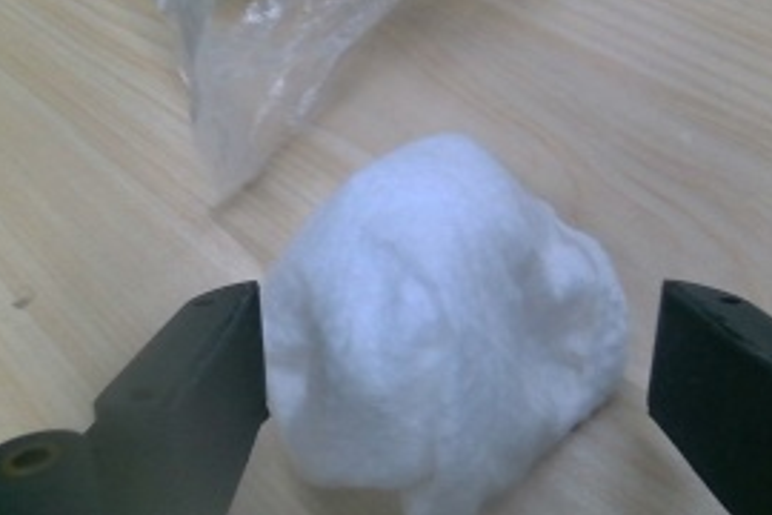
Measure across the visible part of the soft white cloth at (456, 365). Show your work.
Actual size ~ 5.8 cm
Edges: (301, 231), (550, 446)
Size in pixels = sqrt((550 - 301)**2 + (446 - 231)**2) = 329 px
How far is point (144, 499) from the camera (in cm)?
6.5
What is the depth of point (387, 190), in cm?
10.3
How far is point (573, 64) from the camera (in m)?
0.162
